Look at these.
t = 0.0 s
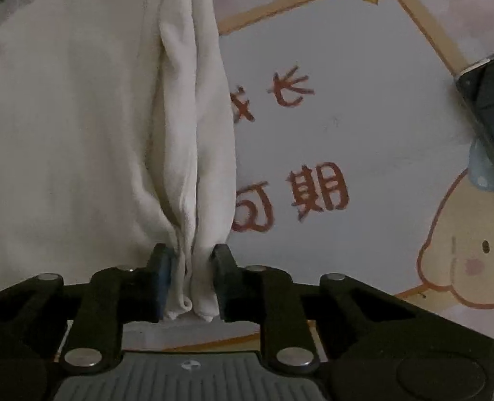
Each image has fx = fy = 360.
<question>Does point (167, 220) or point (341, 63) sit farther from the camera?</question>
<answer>Point (341, 63)</answer>
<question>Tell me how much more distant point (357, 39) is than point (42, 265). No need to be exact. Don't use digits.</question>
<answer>Three centimetres</answer>
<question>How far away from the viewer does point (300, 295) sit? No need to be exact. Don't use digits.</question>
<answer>Nine centimetres</answer>
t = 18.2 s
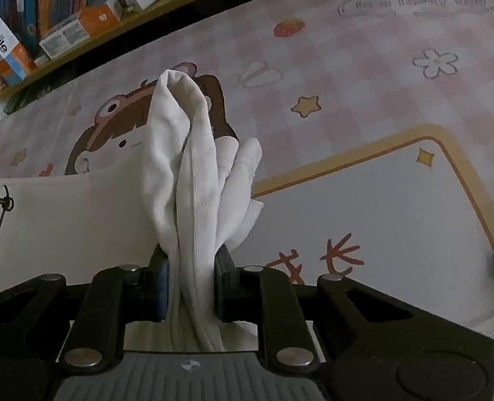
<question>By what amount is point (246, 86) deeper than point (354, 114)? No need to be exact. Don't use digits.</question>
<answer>Seven centimetres</answer>
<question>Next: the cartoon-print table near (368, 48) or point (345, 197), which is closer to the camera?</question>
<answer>Point (345, 197)</answer>
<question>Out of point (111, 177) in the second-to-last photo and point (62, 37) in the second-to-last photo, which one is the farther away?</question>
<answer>Point (62, 37) in the second-to-last photo</answer>
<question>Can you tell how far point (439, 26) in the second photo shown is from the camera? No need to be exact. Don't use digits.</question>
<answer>Twenty-nine centimetres</answer>
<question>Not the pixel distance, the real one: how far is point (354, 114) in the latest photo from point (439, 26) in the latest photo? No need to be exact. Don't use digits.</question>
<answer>Fifteen centimetres</answer>
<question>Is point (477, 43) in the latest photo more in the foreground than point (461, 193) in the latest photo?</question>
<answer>No</answer>
